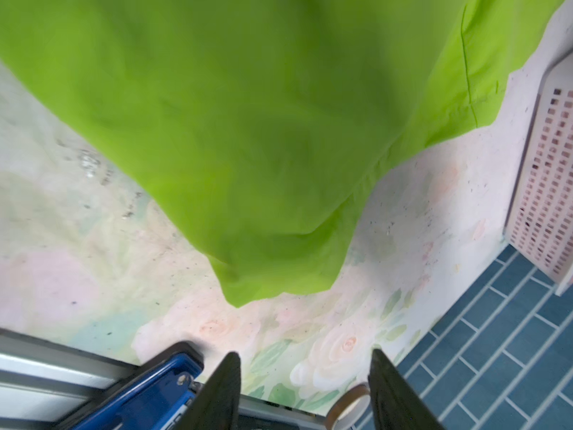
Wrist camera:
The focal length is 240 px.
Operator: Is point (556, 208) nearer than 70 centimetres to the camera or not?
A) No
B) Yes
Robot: B
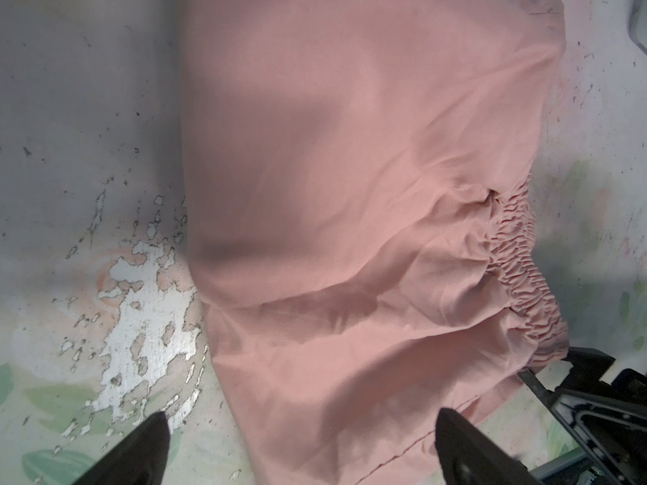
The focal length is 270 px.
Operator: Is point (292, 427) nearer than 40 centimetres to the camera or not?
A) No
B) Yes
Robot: B
